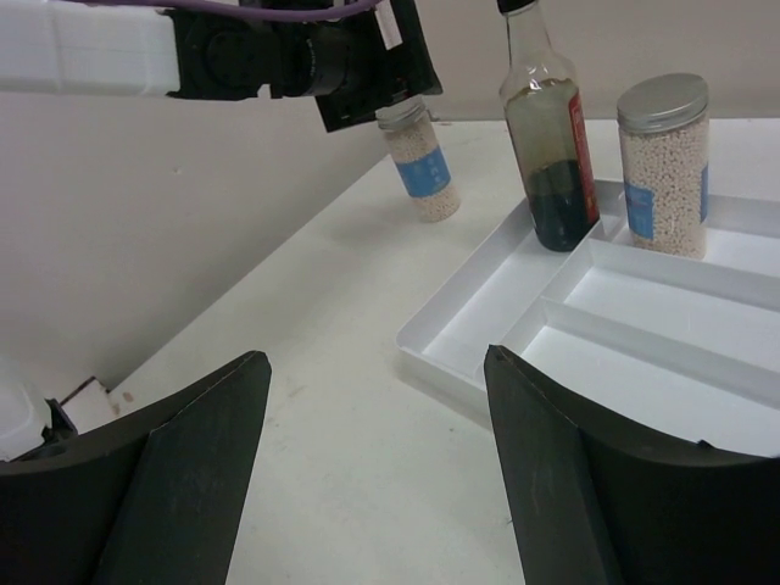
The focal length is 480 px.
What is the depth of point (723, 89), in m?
0.558
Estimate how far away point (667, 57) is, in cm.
57.5
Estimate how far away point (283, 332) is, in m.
0.585
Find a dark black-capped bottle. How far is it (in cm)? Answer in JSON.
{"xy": [540, 90], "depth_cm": 38.1}
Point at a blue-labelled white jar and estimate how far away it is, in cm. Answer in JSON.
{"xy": [405, 122], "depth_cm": 54.3}
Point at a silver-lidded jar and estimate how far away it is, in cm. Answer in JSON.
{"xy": [664, 110], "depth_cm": 32.3}
